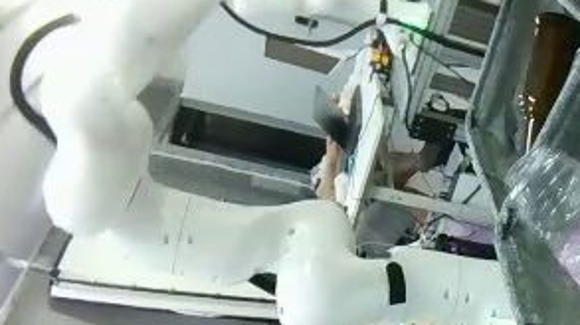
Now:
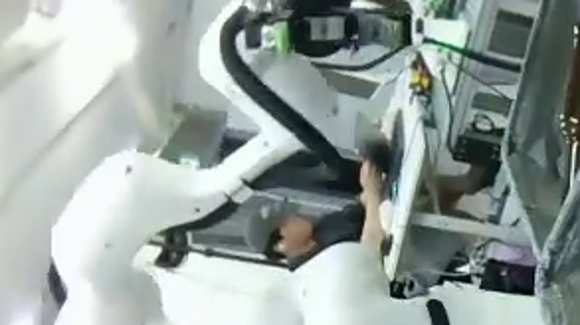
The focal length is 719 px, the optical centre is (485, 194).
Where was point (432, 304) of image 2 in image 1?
[391, 266]
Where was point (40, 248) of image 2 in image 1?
[0, 209]
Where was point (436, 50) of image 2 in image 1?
[398, 30]
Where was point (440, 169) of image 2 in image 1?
[395, 146]
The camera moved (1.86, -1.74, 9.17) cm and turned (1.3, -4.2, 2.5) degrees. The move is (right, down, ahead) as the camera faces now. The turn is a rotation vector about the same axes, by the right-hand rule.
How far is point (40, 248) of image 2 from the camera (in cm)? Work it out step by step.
In image 1: (0, 209)
Lens distortion: too large to triangulate
Estimated depth ~ 320.6 cm
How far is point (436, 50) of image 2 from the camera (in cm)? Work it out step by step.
In image 1: (398, 30)
Lens distortion: small
Without the rotation = (398, 30) rotated by (-1.3, 4.2, -2.5) degrees = (445, 51)
Parallax in x = 445 - 436 = 9 px, too small to triangulate
Estimated depth ~ 232.1 cm
